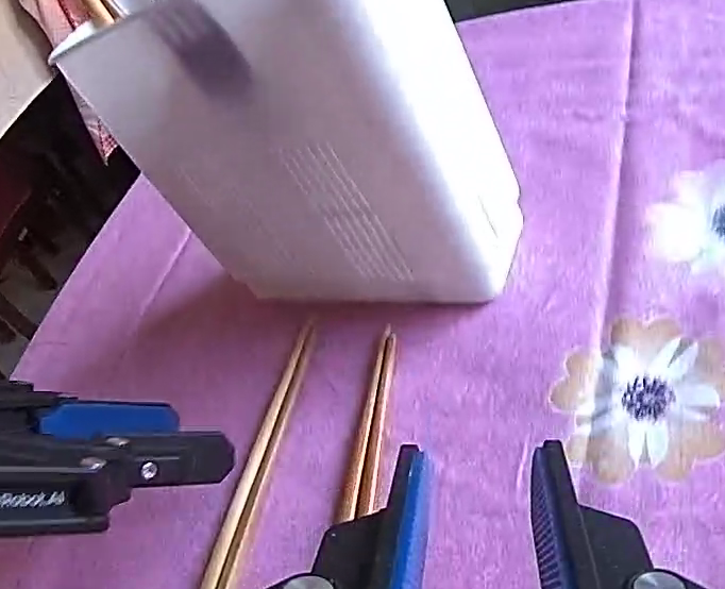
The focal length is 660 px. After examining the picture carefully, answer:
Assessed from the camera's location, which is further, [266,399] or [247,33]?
[266,399]

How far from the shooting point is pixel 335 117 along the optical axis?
19.8cm

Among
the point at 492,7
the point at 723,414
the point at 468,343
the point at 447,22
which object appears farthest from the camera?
the point at 492,7

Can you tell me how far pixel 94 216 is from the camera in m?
2.276

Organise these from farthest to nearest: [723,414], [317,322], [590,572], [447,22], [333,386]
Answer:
[317,322] > [333,386] > [447,22] > [723,414] > [590,572]

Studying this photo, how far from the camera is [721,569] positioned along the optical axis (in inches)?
5.92

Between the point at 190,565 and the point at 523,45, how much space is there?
34.0 cm

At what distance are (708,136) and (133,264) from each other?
355mm

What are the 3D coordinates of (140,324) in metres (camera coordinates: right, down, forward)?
(-0.131, 0.017, 0.371)

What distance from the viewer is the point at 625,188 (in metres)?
0.260

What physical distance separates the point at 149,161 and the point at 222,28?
0.090m

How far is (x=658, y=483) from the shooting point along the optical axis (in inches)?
6.95

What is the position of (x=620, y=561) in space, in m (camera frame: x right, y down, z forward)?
(0.036, 0.038, 0.083)

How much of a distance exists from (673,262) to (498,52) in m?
0.216

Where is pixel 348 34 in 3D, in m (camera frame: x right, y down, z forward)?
(-0.006, -0.071, 0.171)

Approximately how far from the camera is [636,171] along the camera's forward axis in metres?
0.264

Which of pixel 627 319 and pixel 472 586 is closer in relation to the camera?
pixel 472 586

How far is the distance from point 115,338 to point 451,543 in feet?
0.842

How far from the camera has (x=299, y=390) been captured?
0.275 m

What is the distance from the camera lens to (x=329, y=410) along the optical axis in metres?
0.259

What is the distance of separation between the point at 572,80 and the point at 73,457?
301mm

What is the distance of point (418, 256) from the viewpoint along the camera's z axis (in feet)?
0.798

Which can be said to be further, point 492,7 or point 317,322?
point 492,7
